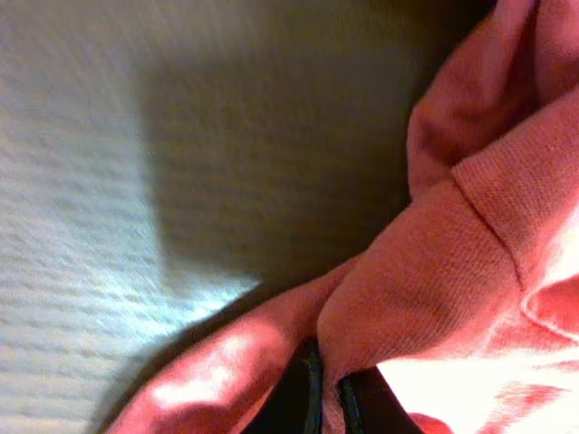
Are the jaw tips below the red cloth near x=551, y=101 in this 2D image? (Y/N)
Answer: Y.
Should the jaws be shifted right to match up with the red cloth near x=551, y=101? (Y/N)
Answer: Y
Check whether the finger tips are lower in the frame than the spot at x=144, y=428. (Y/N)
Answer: N.
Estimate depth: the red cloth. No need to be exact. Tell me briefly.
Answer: 9 centimeters.
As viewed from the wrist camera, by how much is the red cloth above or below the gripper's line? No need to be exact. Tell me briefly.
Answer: Move 6 centimeters up.
